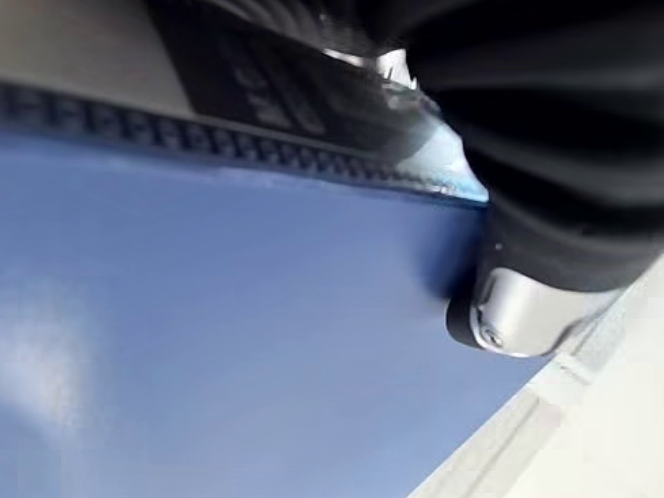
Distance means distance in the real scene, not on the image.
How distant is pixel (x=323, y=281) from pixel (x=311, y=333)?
0.013 m
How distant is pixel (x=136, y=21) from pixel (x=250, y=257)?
0.041 m
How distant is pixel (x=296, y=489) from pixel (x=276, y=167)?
0.102 m
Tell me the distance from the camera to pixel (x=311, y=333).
0.077 m
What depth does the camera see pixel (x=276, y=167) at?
0.056 m
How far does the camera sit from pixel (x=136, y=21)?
0.065 m
